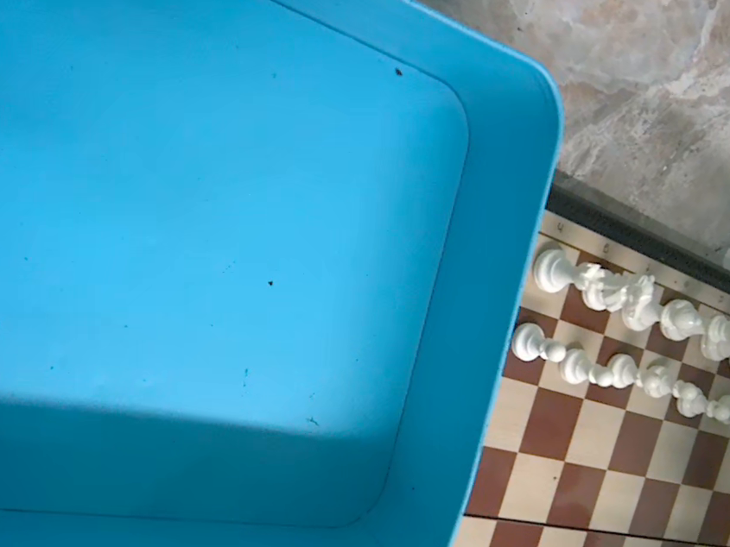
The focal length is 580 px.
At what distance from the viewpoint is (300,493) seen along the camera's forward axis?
23.9 centimetres

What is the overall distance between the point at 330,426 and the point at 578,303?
128 millimetres

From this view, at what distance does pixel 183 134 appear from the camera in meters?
0.206

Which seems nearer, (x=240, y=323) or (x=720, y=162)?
(x=240, y=323)

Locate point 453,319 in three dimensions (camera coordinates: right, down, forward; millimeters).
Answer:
(36, 18, 236)

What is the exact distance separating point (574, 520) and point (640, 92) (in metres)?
0.203

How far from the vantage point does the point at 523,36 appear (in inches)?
10.33

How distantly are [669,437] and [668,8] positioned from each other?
0.207m

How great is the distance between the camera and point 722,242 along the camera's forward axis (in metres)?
0.333

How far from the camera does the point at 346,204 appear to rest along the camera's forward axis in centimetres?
23.5

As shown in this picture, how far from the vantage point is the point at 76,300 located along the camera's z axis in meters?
0.198

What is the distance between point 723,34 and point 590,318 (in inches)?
6.34

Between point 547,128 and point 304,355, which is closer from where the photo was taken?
point 547,128

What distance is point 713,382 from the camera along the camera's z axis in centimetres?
32.3

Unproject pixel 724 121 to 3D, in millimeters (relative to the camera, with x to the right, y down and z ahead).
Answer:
(194, -76, 321)

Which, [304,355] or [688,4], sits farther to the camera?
[688,4]

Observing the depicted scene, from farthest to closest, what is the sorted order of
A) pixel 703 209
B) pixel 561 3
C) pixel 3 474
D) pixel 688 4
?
pixel 703 209
pixel 688 4
pixel 561 3
pixel 3 474

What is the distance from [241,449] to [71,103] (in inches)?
5.09

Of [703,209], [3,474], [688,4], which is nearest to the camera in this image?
[3,474]

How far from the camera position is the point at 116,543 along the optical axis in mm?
194

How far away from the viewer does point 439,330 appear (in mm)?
243

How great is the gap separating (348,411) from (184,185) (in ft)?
0.351

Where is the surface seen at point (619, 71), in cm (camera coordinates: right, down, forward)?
(12.2, -8.9, 28.7)
